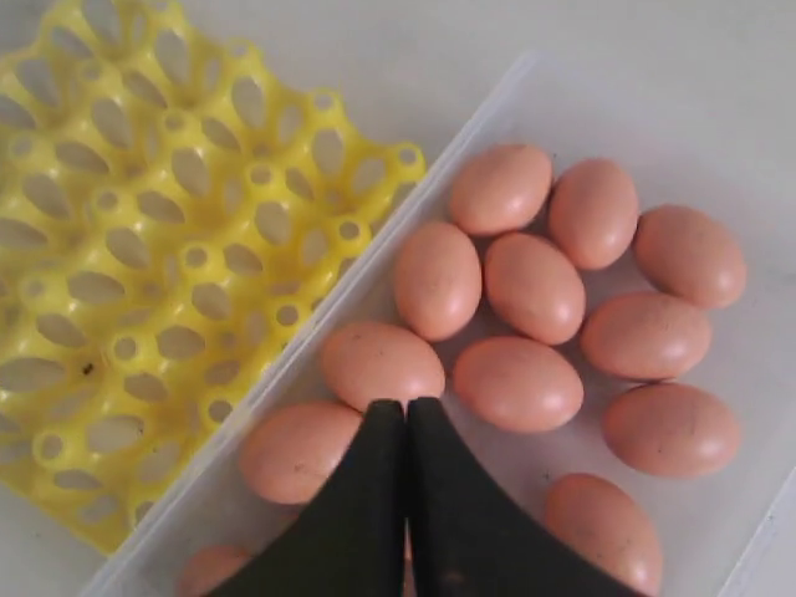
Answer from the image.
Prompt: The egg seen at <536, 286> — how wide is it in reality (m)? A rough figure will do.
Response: Maybe 0.05 m.

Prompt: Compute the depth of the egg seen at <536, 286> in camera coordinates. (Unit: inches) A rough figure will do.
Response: Roughly 11 in.

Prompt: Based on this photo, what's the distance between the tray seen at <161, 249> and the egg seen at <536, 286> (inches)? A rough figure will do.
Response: The distance is about 7 in.

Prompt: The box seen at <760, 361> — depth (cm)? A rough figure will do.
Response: That's 32 cm.

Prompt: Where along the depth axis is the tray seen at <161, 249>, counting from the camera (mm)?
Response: It's about 289 mm away.

